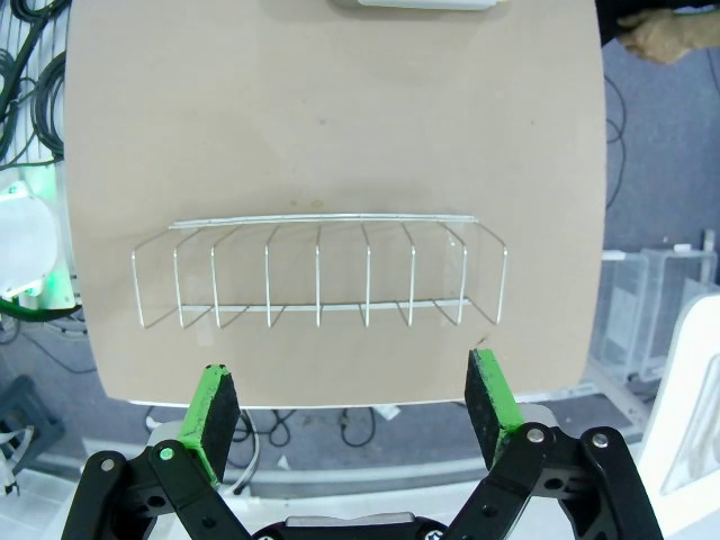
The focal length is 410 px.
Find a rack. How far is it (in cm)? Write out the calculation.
Position in the image: (380, 235)
Edge pixels: (319, 214), (320, 326)
Size in the image = sqrt((320 - 319)^2 + (326 - 214)^2) = 112 px
Physical size: about 11.4 cm
Distance = focal length * physical size / size in the image = 410 * 11.4 / 112 = 41.7 cm
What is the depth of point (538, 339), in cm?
43.4
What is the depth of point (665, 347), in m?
1.422
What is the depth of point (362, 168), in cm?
37.8
